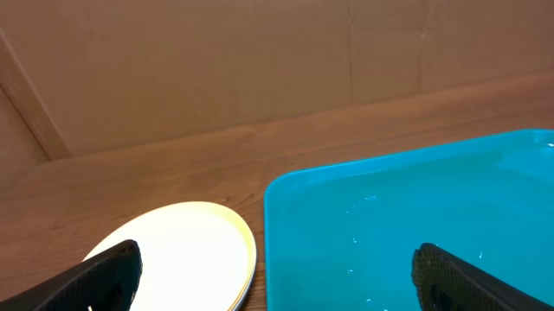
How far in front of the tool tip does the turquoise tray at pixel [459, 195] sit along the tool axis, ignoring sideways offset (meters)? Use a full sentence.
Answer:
In the gripper's forward direction, the gap from the tips to the turquoise tray at pixel [459, 195] measures 0.196 meters.
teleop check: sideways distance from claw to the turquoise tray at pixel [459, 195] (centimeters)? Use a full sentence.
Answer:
The lateral move that lines the hand up with the turquoise tray at pixel [459, 195] is 20.6 centimeters right.
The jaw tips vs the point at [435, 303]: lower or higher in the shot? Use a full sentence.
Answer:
The jaw tips are higher in the shot.
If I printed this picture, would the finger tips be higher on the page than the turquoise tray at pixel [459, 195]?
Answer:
No.
